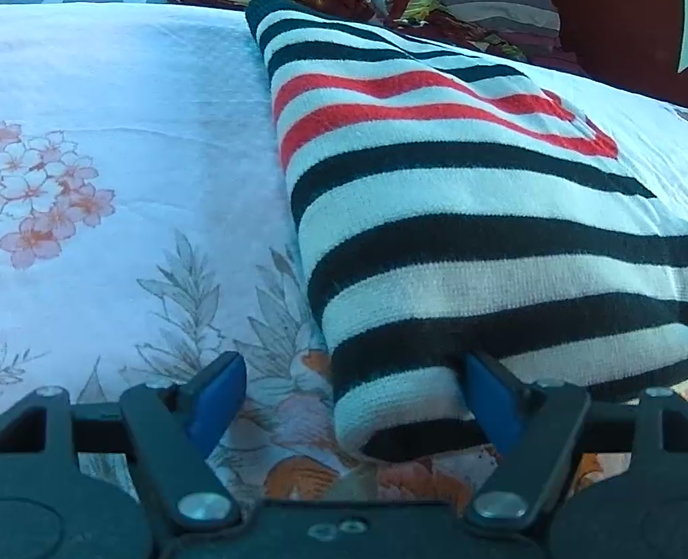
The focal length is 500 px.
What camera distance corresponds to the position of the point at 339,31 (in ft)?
0.844

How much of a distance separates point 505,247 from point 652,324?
0.233ft

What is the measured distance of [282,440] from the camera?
141mm

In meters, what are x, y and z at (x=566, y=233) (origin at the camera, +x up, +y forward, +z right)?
(0.017, 0.177, 0.085)

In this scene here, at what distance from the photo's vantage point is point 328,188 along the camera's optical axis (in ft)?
0.583

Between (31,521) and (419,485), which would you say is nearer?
(31,521)

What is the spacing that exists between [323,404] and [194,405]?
0.181 ft

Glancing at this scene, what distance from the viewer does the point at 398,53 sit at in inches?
9.87

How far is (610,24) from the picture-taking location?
3.985 feet

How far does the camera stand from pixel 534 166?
200 millimetres

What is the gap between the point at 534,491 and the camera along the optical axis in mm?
65

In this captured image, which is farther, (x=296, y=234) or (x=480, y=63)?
(x=480, y=63)

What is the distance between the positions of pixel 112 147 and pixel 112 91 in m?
0.049

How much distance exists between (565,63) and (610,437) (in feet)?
4.813

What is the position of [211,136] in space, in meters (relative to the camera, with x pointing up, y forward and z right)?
(0.067, 0.223, -0.063)

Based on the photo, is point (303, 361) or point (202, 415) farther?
point (303, 361)

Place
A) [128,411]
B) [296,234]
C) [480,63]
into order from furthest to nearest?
[480,63] > [296,234] > [128,411]

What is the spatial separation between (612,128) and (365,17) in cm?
86.9

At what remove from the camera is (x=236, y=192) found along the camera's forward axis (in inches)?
7.92

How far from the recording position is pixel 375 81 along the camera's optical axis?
0.224 metres

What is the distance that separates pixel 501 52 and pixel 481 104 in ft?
3.676

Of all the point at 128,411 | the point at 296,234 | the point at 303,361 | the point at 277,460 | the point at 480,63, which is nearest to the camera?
the point at 128,411

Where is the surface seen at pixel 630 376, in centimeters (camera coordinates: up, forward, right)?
(-3.7, 15.6, 10.3)
